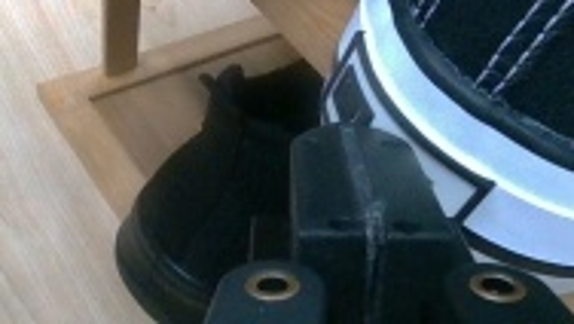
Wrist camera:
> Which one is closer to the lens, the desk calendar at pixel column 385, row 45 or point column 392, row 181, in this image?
No desk calendar visible.
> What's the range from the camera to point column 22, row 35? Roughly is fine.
15 inches.
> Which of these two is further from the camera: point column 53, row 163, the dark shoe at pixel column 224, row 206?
Point column 53, row 163.
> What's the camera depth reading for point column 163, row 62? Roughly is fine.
15 inches.
